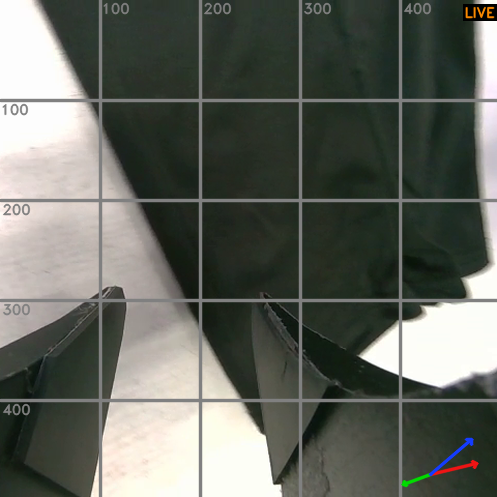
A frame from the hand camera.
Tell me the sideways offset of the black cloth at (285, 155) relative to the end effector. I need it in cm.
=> 4.5 cm to the right
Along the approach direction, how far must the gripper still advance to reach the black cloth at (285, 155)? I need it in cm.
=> roughly 8.0 cm
